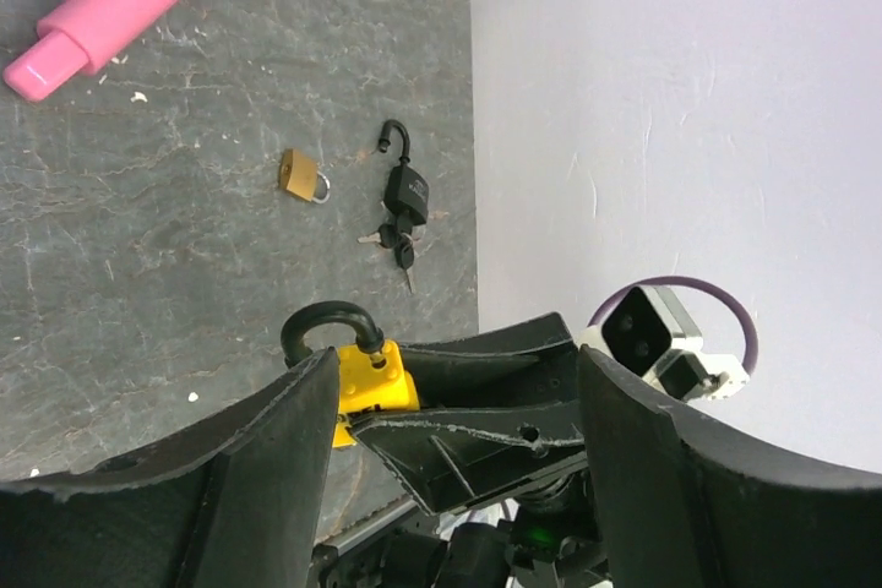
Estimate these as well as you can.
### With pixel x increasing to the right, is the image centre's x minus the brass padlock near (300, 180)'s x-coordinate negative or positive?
positive

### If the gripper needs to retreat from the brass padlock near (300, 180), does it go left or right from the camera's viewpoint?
right

